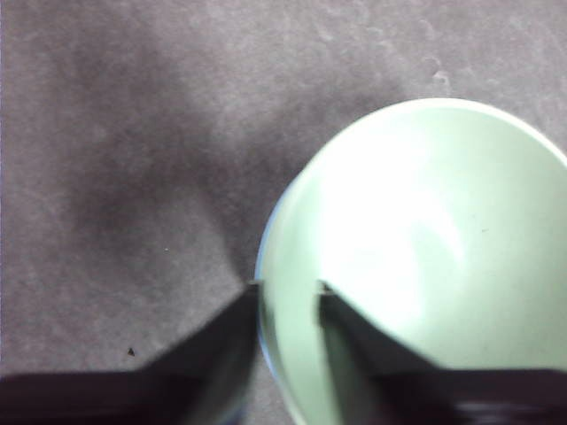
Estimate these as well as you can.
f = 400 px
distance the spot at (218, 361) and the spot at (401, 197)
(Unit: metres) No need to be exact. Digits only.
0.15
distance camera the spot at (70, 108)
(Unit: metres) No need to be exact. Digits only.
0.21
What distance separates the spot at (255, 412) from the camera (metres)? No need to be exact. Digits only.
0.21
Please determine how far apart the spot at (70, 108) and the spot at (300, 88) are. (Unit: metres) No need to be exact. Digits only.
0.13
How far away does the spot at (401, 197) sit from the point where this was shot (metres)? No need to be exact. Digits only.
0.20
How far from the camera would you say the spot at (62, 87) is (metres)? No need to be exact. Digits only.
0.21
